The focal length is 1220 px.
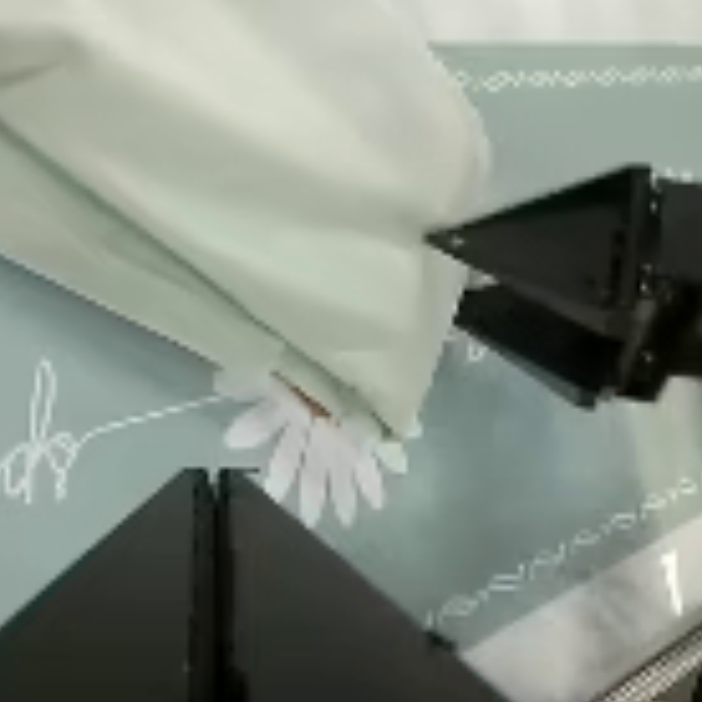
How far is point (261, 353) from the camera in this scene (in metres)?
0.463

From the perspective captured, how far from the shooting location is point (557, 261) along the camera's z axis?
18.13 inches

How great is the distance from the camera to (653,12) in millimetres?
730

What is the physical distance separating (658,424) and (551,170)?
0.502 feet

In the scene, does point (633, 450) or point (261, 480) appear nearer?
point (261, 480)

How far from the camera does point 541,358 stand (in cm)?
49.6

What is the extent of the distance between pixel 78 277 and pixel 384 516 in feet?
0.560

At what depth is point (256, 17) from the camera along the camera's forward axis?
1.579ft

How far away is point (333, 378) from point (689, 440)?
287 millimetres

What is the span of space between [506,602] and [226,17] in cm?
28.2

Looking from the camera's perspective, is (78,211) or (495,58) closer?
(78,211)

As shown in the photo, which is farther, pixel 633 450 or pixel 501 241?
pixel 633 450

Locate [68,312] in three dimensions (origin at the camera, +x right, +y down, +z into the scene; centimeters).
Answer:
(-9.3, -1.3, 39.9)

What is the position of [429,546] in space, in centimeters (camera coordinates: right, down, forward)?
(3.3, 8.2, 52.1)

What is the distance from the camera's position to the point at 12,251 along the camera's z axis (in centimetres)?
38.5

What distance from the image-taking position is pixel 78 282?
0.402m

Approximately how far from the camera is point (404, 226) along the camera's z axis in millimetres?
526

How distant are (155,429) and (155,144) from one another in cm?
10.3

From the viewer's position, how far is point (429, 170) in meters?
0.534

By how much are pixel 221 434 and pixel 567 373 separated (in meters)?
0.140

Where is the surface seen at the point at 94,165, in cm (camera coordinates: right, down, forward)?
(-8.8, -6.4, 41.3)
